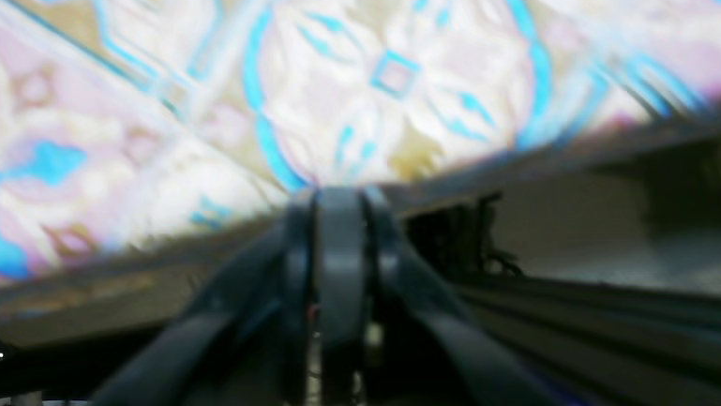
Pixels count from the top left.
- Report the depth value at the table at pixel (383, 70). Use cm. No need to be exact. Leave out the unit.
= 15
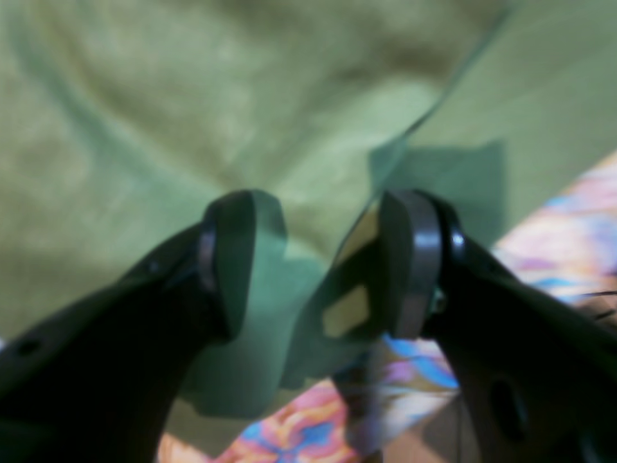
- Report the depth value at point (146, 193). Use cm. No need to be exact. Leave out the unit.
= 14
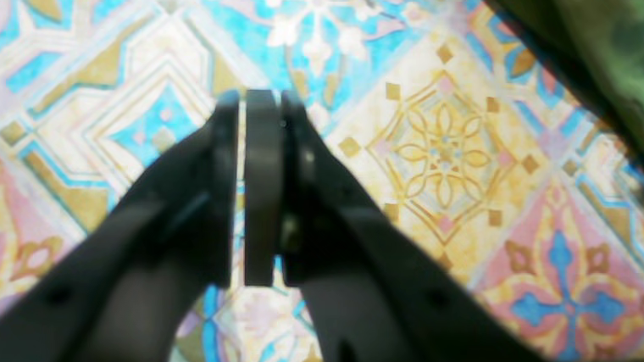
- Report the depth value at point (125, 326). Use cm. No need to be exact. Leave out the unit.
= 7
